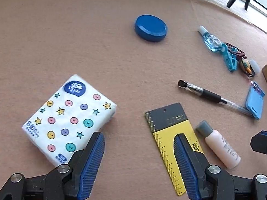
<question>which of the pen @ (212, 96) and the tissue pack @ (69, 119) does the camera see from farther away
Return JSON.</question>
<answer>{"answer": "pen"}</answer>
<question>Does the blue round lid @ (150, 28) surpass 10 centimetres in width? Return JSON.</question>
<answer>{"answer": false}</answer>
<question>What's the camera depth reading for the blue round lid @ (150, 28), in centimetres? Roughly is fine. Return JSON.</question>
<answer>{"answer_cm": 23}</answer>
